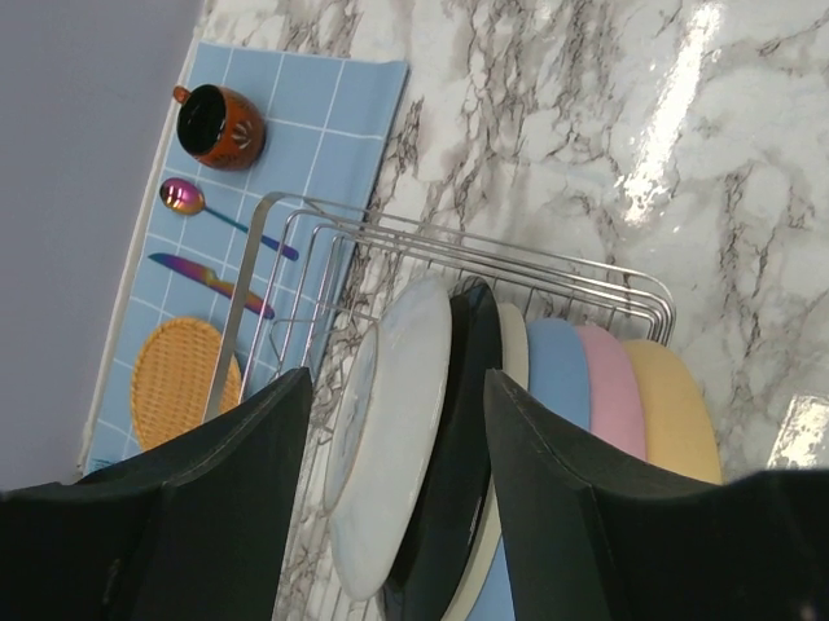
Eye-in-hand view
From the tips of the fingers, how far forward along the approach axis is the pink plate @ (617, 419)?
0.025 meters ahead.

Fingertips: closer than 0.06 meters to the dark plate @ (419, 589)? Answer yes or no.
No.

Operator question: is the pale plate @ (381, 449) to the gripper's left in this view? Answer yes or no.
Yes.

Which way should the end effector shift to line up with the pink plate @ (617, 419), left or right?
right

